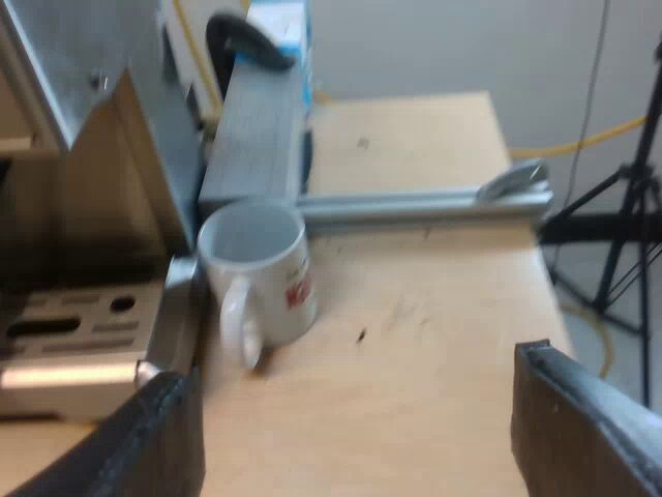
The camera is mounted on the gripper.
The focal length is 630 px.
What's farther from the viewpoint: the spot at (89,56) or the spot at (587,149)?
The spot at (587,149)
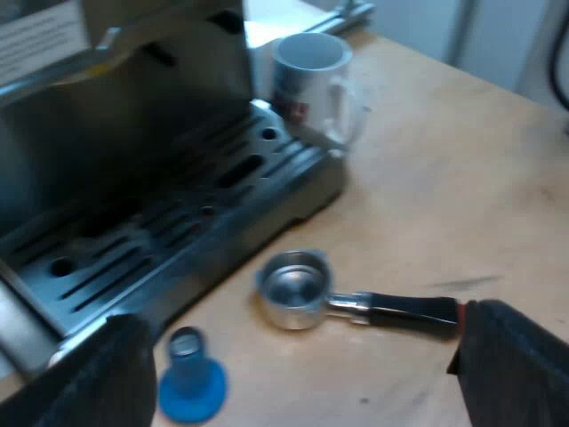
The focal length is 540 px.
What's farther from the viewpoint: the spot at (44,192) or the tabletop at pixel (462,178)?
The tabletop at pixel (462,178)
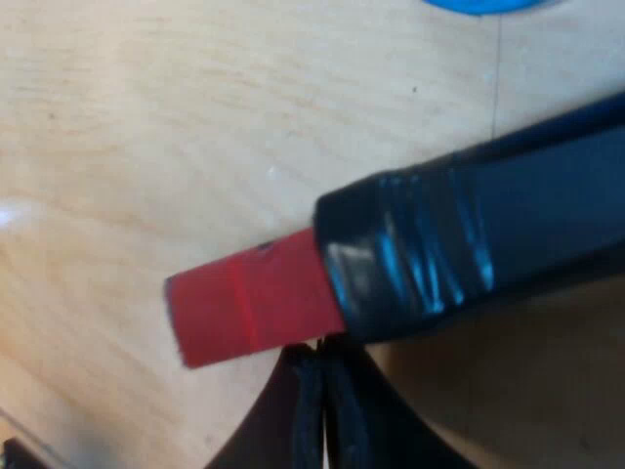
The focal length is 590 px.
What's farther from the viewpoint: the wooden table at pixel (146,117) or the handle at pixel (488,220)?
The wooden table
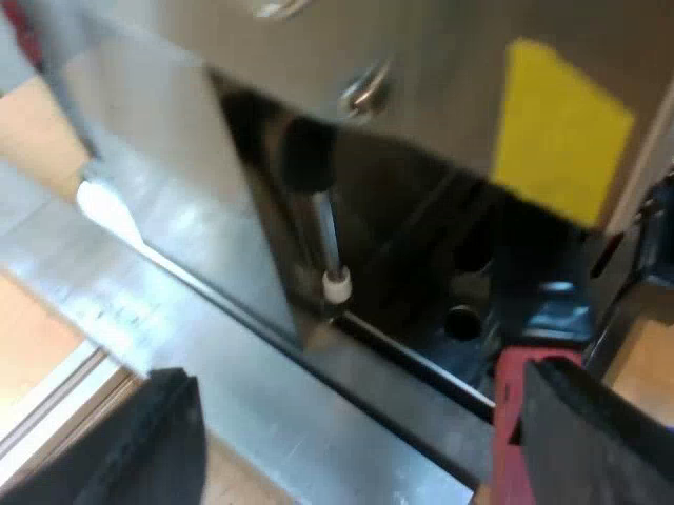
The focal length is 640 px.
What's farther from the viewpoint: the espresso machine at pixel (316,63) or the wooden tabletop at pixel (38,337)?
The wooden tabletop
